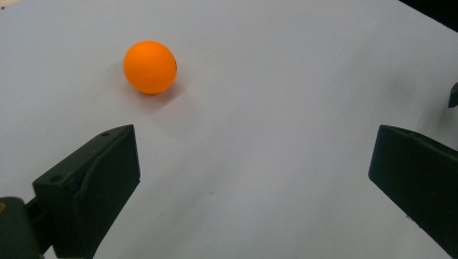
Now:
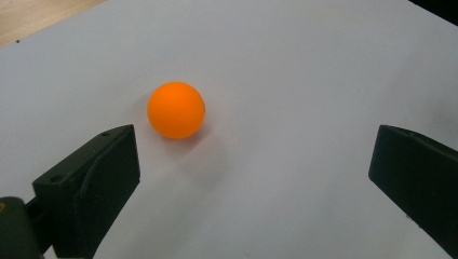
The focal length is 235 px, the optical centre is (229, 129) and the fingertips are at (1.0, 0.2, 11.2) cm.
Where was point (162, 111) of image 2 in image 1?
[137, 67]
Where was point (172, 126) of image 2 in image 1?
[146, 80]
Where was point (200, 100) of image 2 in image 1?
[172, 59]
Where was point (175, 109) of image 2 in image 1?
[148, 64]
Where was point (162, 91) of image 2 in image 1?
[137, 48]
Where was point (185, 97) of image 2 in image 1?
[158, 55]
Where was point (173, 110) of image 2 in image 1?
[147, 65]
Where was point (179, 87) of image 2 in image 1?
[153, 46]
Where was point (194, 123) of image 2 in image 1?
[168, 79]
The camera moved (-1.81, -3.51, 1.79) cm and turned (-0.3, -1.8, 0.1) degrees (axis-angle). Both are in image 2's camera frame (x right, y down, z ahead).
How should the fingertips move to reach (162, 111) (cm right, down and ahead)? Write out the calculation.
In image 1: (137, 67)
Lens distortion: small
Corrected for the turn = (137, 67) rotated by (0.3, 1.8, -0.1) degrees = (145, 67)
Shift in y = 67 - 111 = -44 px
Pixels from centre = 67 - 129 = -62 px
Depth = (focal length × move down - pixels from centre × move ahead) / shift = (235 × (-3.51) - (-62) × 1.79) / (-44) = (-824.85 - (-110.98)) / (-44) = -713.87 / (-44) = 16.2 cm
Right of the camera = (x - centre x) × depth / focal length = (162 - 229) × 16.2 / 235 = -4.6 cm
Down from the camera = (y - centre y) × depth / focal length = (111 - 129) × 16.2 / 235 = -1.2 cm
From the fingertips = (right, down, depth) - fingertips = (-4.6, -1.2, 16.2) - (1.0, 0.2, 11.2) = (-5.6, -1.4, 5.0) cm
Between the fingers? no
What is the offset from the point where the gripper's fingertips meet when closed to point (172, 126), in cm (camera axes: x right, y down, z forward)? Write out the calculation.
In image 1: (146, 80)
Lens distortion: small
Corrected for the turn = (146, 80) rotated by (0.3, 1.8, -0.1) degrees = (154, 79)
Shift in y = 79 - 126 = -47 px
Pixels from centre = 79 - 129 = -50 px
Depth = (focal length × move down - pixels from centre × move ahead) / shift = (235 × (-3.51) - (-50) × 1.79) / (-47) = (-824.85 - (-89.5)) / (-47) = -735.35 / (-47) = 15.6 cm
Right of the camera = (x - centre x) × depth / focal length = (172 - 229) × 15.6 / 235 = -3.8 cm
Down from the camera = (y - centre y) × depth / focal length = (126 - 129) × 15.6 / 235 = -0.2 cm
From the fingertips = (right, down, depth) - fingertips = (-3.8, -0.2, 15.6) - (1.0, 0.2, 11.2) = (-4.8, -0.4, 4.4) cm
Between the fingers? no
